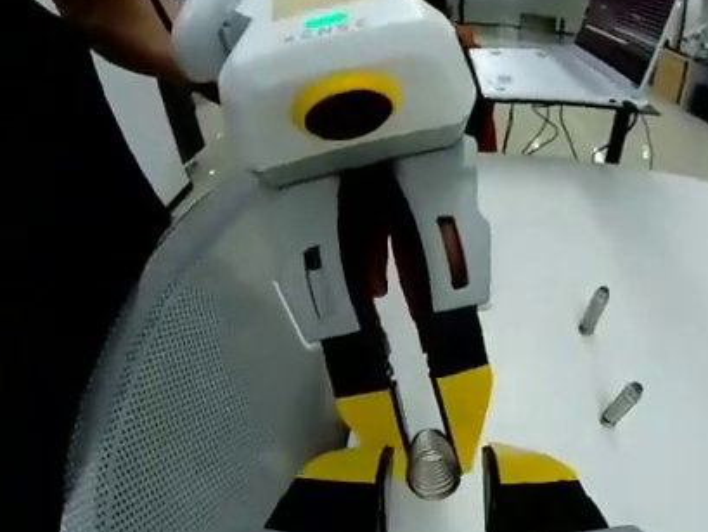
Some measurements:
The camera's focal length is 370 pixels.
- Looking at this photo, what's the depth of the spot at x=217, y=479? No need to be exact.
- 8in
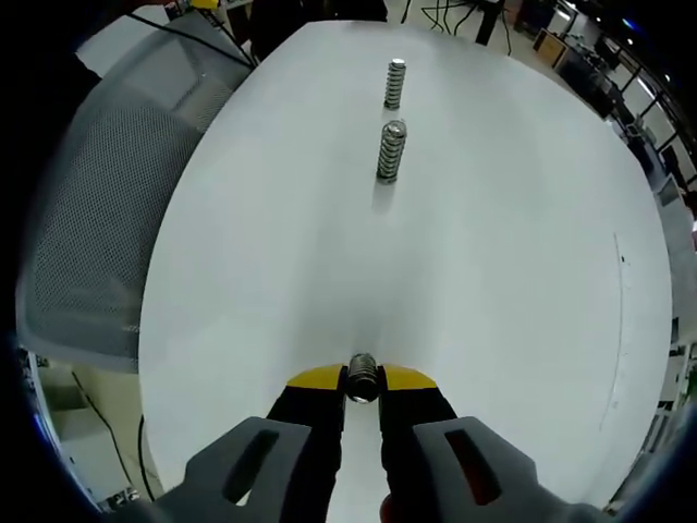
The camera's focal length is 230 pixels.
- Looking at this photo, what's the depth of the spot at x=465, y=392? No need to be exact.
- 5in
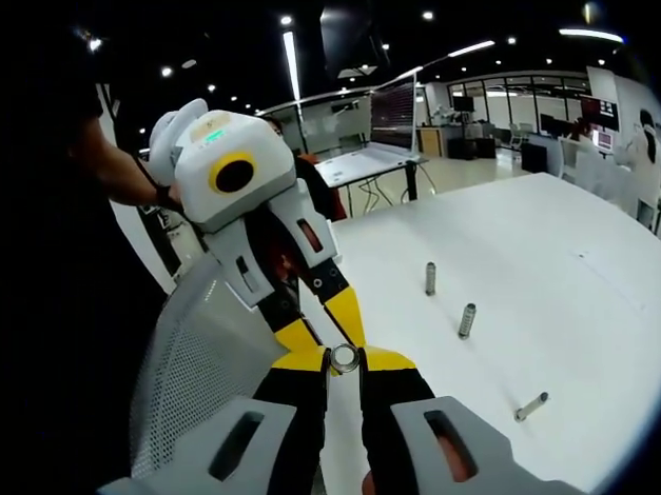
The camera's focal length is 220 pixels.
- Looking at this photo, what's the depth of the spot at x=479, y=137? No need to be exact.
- 152in
